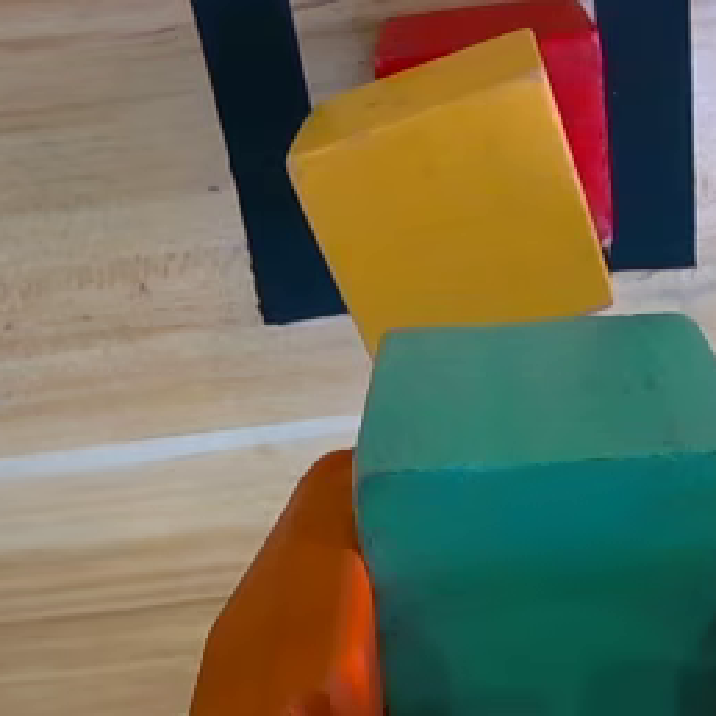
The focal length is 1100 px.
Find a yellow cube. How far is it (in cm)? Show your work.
Position in the image: (434, 173)
Edges: (321, 245), (572, 165)
Size in the image = √((572 - 321)² + (245 - 165)²) = 263 px
Real size ≈ 4.0 cm
Depth = focal length · real size / size in the image = 1100 · 4.0 / 263 = 16.7 cm
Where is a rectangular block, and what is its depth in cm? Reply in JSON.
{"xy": [556, 473], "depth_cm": 11.3}
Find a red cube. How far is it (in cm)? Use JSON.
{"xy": [414, 40], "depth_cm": 20.8}
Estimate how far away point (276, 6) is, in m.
0.224
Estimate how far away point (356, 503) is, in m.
0.114
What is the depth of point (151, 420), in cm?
27.0
